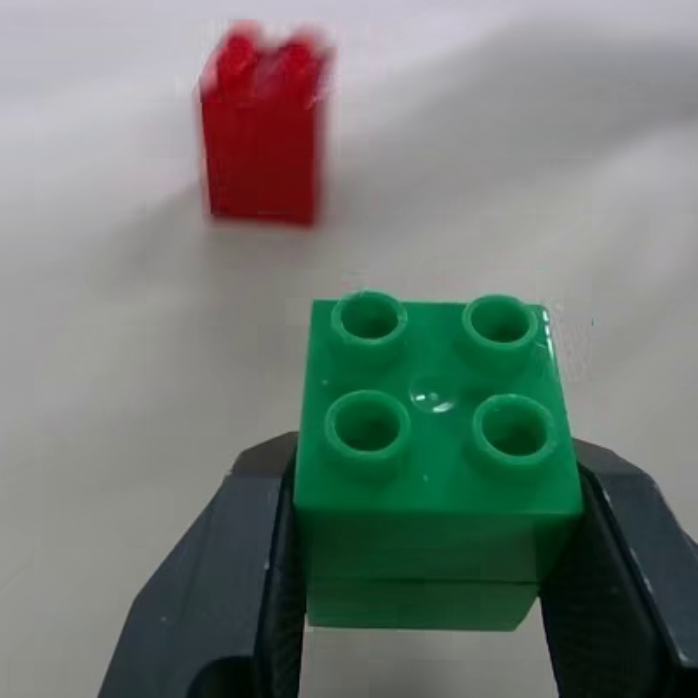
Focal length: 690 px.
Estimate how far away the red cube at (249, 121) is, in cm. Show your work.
True span ≈ 3.3 cm
Opposite edges: (201, 117), (324, 128)
Span in the image = sqrt((324 - 201)^2 + (128 - 117)^2) = 123 px
Depth = focal length * true span / span in the image = 690 * 3.3 / 123 = 18.5 cm
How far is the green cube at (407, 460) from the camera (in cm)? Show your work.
True span ≈ 3.1 cm
Opposite edges: (297, 458), (577, 464)
Span in the image = sqrt((577 - 297)^2 + (464 - 458)^2) = 280 px
Depth = focal length * true span / span in the image = 690 * 3.1 / 280 = 7.6 cm
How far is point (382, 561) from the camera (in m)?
0.081
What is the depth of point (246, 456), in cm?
8.1
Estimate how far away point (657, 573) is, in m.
0.063
